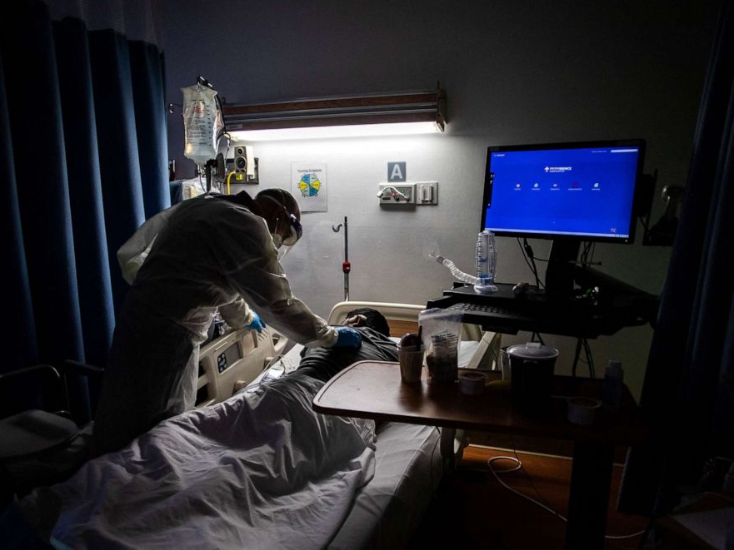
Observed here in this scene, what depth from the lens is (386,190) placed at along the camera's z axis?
8.82 feet

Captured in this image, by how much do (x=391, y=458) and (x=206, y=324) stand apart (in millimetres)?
810

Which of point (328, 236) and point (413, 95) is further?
point (328, 236)

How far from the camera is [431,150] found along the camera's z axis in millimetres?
2619

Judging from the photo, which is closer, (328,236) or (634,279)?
(634,279)

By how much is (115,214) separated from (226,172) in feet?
2.44

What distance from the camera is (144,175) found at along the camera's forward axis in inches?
96.4

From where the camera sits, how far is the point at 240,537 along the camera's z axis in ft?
3.41

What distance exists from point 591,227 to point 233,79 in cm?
220

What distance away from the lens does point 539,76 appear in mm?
2421

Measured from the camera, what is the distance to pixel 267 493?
1.23m

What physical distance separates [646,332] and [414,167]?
1.45 metres

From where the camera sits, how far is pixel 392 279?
2795 mm

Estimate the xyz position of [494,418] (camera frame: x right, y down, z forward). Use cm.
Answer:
(28, 32, 108)

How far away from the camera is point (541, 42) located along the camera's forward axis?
7.86ft

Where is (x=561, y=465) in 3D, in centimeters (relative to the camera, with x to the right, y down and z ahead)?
(96, 95, 242)

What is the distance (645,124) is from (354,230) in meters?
1.54

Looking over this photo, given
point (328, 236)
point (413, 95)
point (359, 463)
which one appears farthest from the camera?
point (328, 236)

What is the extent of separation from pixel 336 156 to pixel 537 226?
1.38 m

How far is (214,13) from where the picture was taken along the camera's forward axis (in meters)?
2.80

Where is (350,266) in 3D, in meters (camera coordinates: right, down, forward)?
(-0.10, -0.05, 2.83)

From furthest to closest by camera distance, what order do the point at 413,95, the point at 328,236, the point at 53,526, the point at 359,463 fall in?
the point at 328,236, the point at 413,95, the point at 359,463, the point at 53,526
